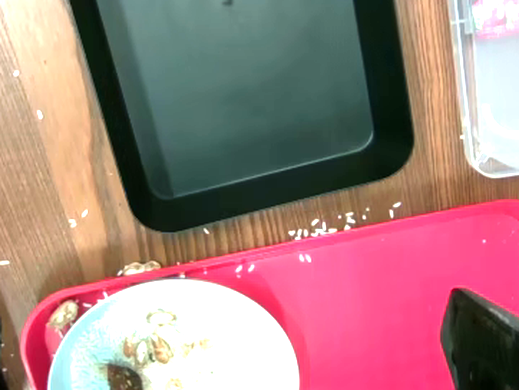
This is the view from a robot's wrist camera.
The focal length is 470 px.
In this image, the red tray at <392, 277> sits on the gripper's right.
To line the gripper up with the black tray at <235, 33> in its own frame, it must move 0.3 centimeters up.
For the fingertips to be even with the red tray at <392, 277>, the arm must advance 21.0 centimeters.
